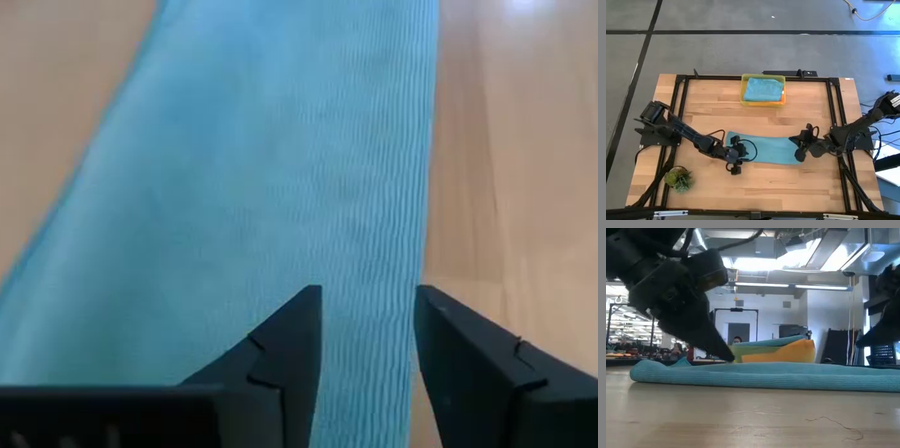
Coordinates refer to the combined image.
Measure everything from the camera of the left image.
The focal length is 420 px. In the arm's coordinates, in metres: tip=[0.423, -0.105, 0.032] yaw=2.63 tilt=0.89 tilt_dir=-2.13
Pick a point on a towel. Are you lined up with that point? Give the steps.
Towel: pixel (248, 181)
Where the gripper would land if lowered straight down: (355, 344)
Gap right in the image ≈ -0.042 m
Gap up in the image ≈ 0.064 m
Image right, in the arm's axes = (cos(yaw), sin(yaw)) = (cos(2.63), sin(2.63)) = (-0.872, 0.490)
Image up, in the arm's axes = (-sin(yaw), cos(yaw)) = (-0.490, -0.872)
Move = gap right × image right + gap up × image up = -0.042 × (-0.872, 0.490) + 0.064 × (-0.490, -0.872) = (0.005, -0.076) m
Goal = tip + move = (0.423, -0.105) + (0.005, -0.076) = (0.428, -0.181) m
Distance to move = √(0.005² + (-0.076)²) = 0.076 m
Lined up (within 0.02 m)? 0.076 ≥ 0.02, so no
